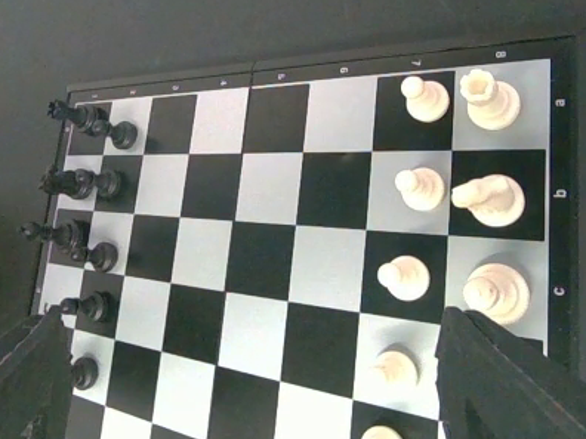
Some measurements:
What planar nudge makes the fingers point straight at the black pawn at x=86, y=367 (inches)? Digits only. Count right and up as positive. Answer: (-3.2, -6.1)
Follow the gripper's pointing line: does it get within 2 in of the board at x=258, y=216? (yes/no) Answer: no
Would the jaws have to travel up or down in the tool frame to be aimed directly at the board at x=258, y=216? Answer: down
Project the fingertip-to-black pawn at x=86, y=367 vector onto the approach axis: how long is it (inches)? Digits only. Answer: 5.4
